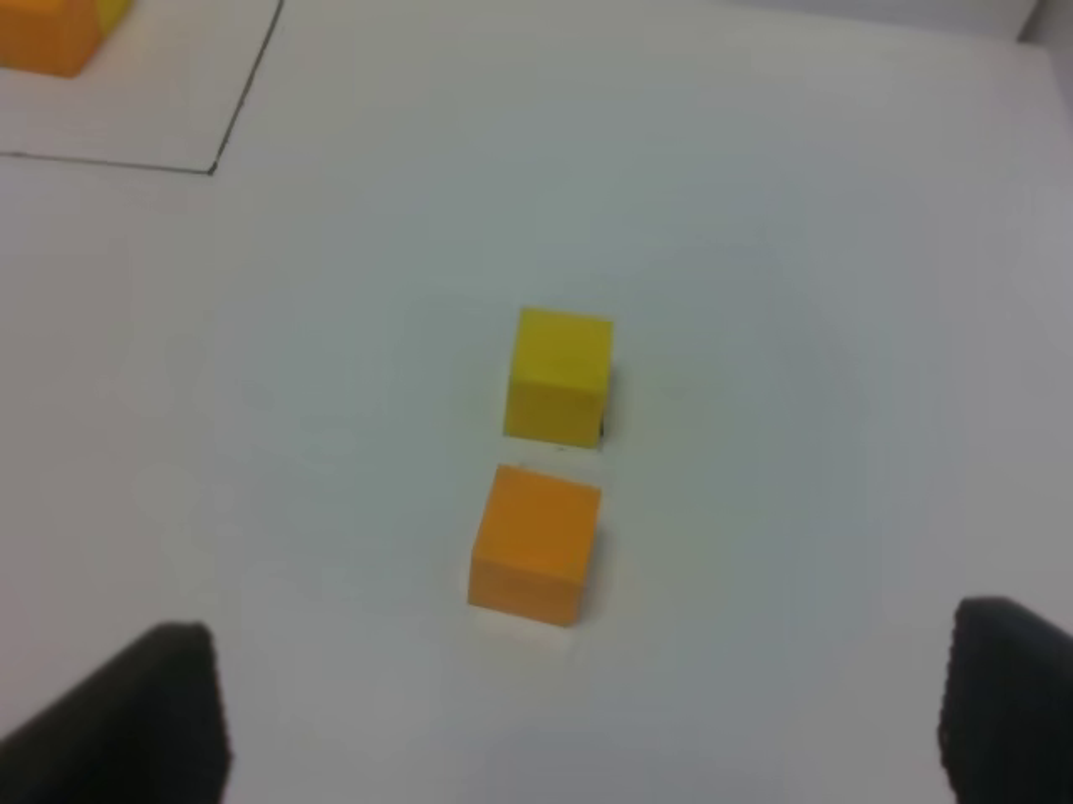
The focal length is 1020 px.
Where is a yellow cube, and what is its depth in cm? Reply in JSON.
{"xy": [559, 372], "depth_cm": 41.1}
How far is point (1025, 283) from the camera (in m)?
0.532
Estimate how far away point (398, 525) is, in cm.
40.4
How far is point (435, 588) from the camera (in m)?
0.388
